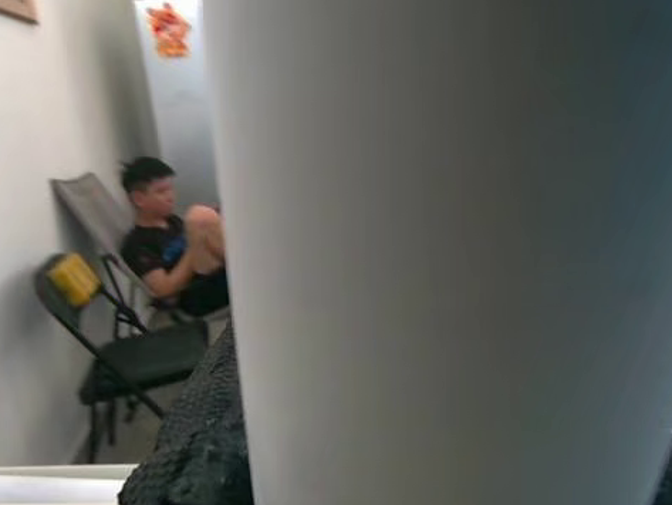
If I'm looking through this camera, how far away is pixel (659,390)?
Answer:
5.4 centimetres
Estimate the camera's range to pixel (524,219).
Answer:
4.4 centimetres
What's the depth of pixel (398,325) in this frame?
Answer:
4.9 centimetres
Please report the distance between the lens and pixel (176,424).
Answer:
7.2 centimetres
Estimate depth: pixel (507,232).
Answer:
4.4 centimetres
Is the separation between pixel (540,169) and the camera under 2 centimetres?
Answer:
No
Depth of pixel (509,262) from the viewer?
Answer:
4.5 centimetres
